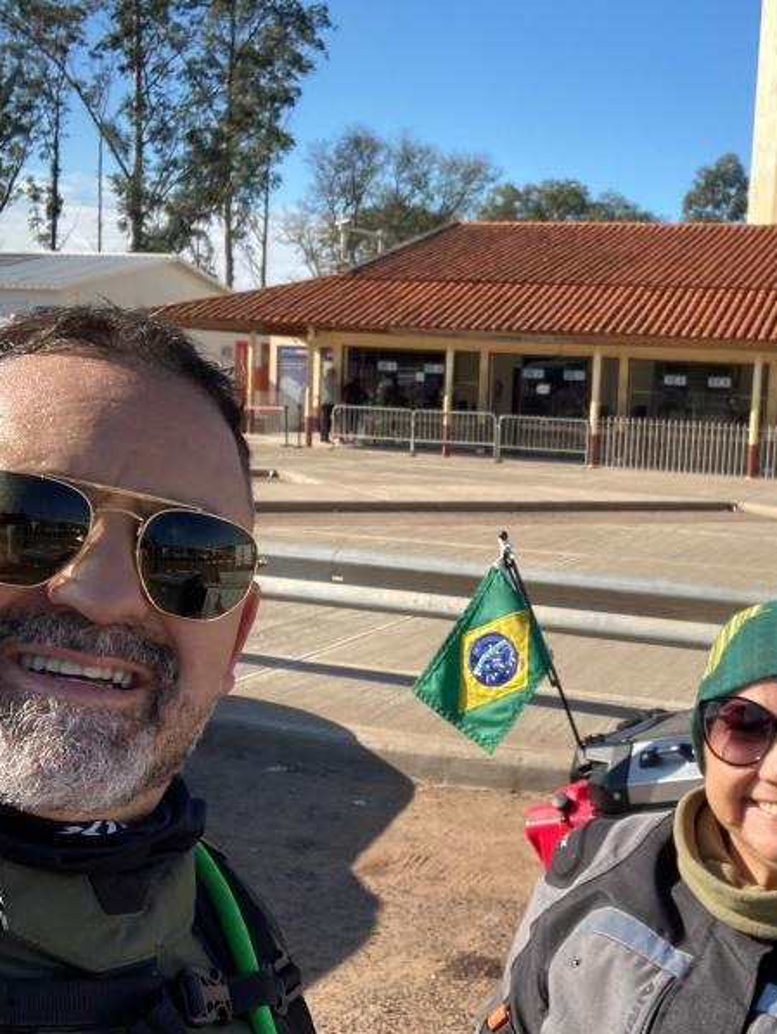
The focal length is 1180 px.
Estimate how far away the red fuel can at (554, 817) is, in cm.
295.7
